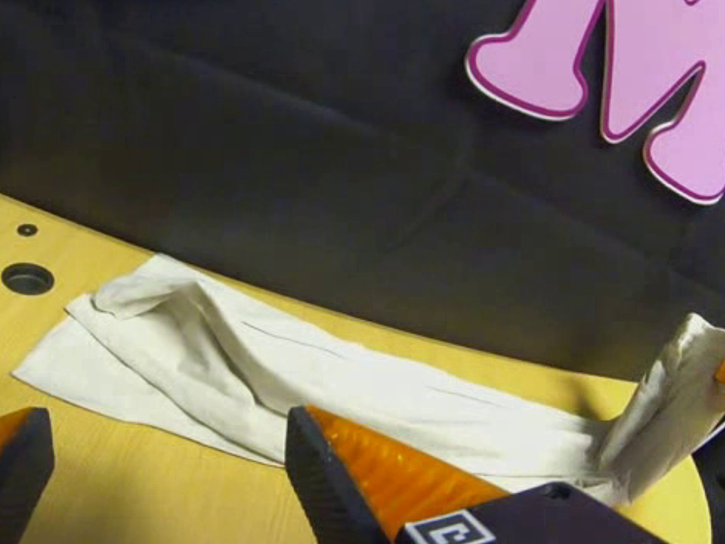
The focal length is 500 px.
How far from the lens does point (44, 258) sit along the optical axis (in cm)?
44.5

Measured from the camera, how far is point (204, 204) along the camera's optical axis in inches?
18.53

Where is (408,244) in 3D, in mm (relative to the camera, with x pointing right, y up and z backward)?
(48, 30, -506)

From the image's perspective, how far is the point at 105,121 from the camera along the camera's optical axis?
0.384 metres

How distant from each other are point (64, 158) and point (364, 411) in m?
0.423

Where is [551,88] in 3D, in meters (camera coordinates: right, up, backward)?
(0.169, 0.156, -0.368)

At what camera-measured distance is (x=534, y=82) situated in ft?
1.195

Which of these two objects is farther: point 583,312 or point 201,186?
point 583,312

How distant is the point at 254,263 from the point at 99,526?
1.153ft

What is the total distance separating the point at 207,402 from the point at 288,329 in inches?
6.29

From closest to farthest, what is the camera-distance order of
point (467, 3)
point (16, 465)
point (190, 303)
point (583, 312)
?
point (16, 465)
point (467, 3)
point (190, 303)
point (583, 312)

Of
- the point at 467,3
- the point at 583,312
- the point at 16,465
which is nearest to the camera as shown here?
the point at 16,465

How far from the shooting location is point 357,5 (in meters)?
0.317

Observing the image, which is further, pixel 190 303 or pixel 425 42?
pixel 190 303

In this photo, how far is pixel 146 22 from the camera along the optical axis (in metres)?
0.310

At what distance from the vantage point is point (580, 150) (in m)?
0.415

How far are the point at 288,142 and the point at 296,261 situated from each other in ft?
0.558

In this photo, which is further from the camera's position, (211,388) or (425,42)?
(211,388)

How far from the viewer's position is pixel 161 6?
11.86 inches

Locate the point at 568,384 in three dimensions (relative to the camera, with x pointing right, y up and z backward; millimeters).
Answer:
(326, -196, -694)

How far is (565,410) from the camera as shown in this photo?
63.4cm

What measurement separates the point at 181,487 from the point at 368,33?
0.410m

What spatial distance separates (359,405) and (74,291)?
315mm
